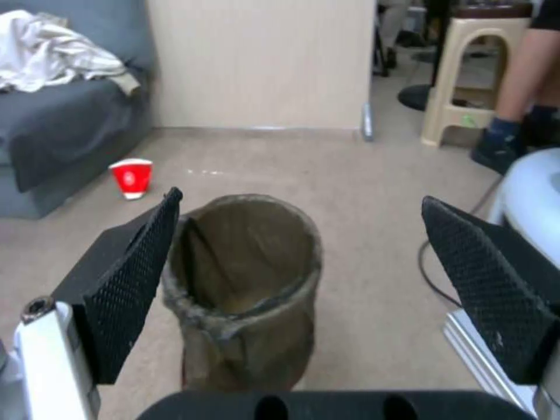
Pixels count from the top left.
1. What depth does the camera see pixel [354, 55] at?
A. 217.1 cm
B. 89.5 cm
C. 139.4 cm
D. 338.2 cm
C
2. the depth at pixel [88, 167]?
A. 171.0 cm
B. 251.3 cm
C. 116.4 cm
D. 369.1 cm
C
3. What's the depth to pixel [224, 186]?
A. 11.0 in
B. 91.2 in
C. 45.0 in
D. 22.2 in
C
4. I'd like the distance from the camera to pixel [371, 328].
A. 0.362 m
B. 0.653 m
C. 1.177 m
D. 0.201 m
B
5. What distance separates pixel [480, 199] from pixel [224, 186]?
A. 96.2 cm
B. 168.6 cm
A
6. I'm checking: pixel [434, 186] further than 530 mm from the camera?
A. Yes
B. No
A
